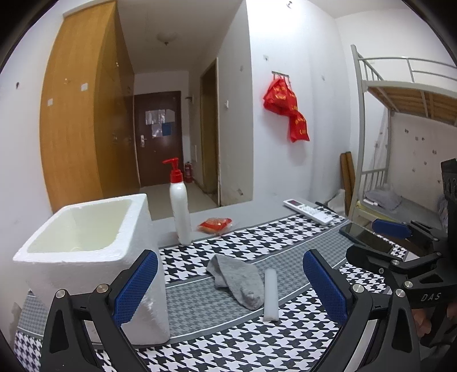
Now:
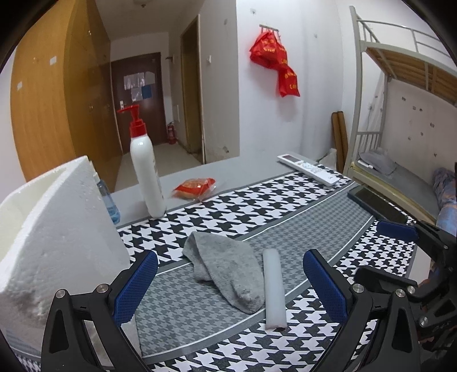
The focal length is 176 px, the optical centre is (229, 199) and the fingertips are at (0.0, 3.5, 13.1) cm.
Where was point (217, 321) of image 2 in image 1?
[229, 314]
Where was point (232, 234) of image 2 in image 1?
[243, 259]
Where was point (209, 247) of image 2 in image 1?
[226, 265]
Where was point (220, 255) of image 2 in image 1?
[234, 271]
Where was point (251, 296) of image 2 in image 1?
[254, 295]
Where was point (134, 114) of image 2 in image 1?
[174, 166]
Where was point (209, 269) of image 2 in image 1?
[226, 279]
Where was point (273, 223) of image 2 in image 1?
[275, 252]
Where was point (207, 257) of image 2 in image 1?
[225, 271]
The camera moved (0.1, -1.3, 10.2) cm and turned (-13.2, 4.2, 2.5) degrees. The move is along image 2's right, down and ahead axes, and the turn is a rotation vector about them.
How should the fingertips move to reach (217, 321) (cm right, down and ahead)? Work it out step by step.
Same point in image 1: (229, 314)
Lens distortion: large, but it has little effect on this depth
Corrected for the turn = (229, 314) rotated by (13.2, -4.2, -2.5) degrees = (220, 263)
Disparity in y = 263 - 321 = -58 px
Pixels from centre = 263 - 199 = 64 px
Depth = (focal length * move down - pixels from centre * move ahead) / disparity = (176 * (-1.3) - 64 * 10.2) / (-58) = (-228.8 - 652.8) / (-58) = -881.6 / (-58) = 15.2 cm
Right of the camera ~ -1.3 cm
Down from the camera ~ 12.8 cm
Offset = (right, down, depth) - fingertips = (-1.3, 12.8, 15.2) - (0.0, 3.5, 13.1) = (-1.3, 9.3, 2.1) cm
Between the fingers? no
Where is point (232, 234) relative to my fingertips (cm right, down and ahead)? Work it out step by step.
Same point in image 1: (243, 259)
Lens distortion: too large to triangulate
Estimated depth ~ 26.8 cm
Right of the camera ~ 0.3 cm
Down from the camera ~ 5.4 cm
Offset = (right, down, depth) - fingertips = (0.3, 5.4, 26.8) - (0.0, 3.5, 13.1) = (0.3, 1.9, 13.7) cm
Between the fingers? no
